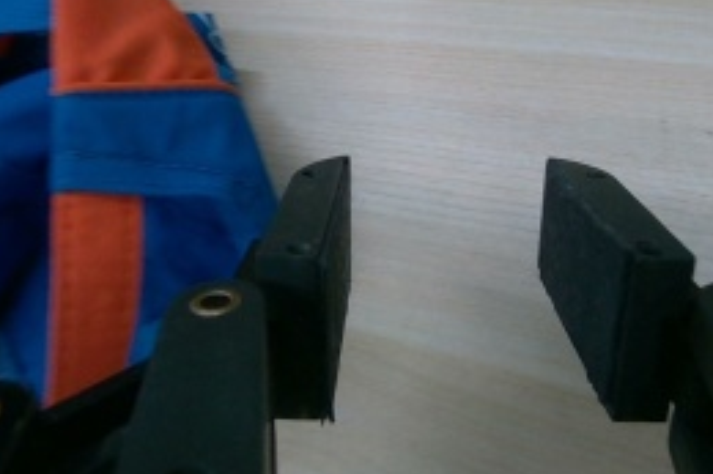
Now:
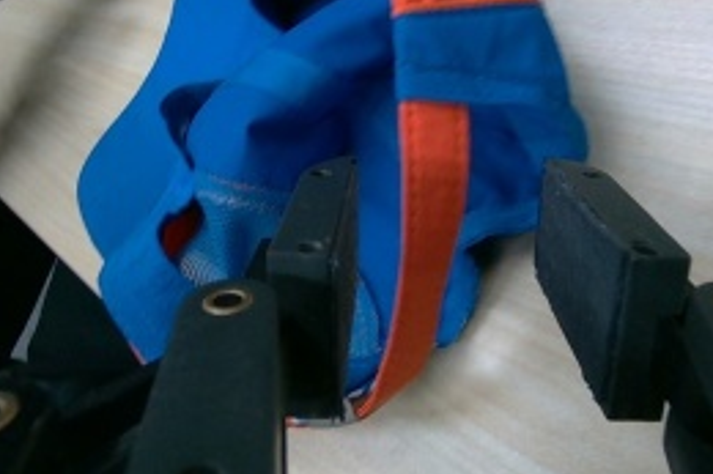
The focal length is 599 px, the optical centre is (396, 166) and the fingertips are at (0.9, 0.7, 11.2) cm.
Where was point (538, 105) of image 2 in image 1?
[225, 196]
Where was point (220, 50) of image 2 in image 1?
out of view
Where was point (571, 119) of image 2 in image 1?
[265, 210]
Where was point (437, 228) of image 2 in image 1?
[98, 344]
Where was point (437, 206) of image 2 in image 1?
[99, 317]
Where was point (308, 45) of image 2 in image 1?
out of view
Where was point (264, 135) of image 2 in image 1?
out of view
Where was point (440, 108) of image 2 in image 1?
[106, 200]
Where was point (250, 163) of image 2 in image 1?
out of view
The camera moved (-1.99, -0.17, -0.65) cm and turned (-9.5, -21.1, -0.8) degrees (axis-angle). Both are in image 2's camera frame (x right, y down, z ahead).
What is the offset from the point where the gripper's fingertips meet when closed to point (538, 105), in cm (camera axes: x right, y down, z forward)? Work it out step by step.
Match in image 1: (225, 196)
Lens distortion: small
With the camera's turn undone = (225, 196) rotated by (9.5, 21.1, 0.8) degrees = (451, 95)
Disparity in x = 451 - 538 = -87 px
Pixels from centre = 451 - 396 = 55 px
Depth = (focal length × move right - pixels from centre × move ahead) / disparity = (599 × (-1.99) - 55 × (-0.65)) / (-87) = (-1192.01 - (-35.75)) / (-87) = -1156.26 / (-87) = 13.3 cm
Right of the camera = (x - centre x) × depth / focal length = (538 - 396) × 13.3 / 599 = 3.2 cm
Down from the camera = (y - centre y) × depth / focal length = (105 - 166) × 13.3 / 599 = -1.4 cm
From the fingertips = (right, down, depth) - fingertips = (3.2, -1.4, 13.3) - (0.9, 0.7, 11.2) = (2.3, -2.1, 2.1) cm
Between the fingers? no
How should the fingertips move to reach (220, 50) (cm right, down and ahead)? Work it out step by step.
Match in image 1: out of view, so can't triangulate
Depth by eye ≈ 25.8 cm
Right of the camera = (x - centre x) × depth / focal length = (220 - 396) × 25.8 / 599 = -7.6 cm
Down from the camera = (y - centre y) × depth / focal length = (50 - 166) × 25.8 / 599 = -5.0 cm
From the fingertips = (right, down, depth) - fingertips = (-7.6, -5.0, 25.8) - (0.9, 0.7, 11.2) = (-8.5, -5.7, 14.6) cm
Between the fingers? no
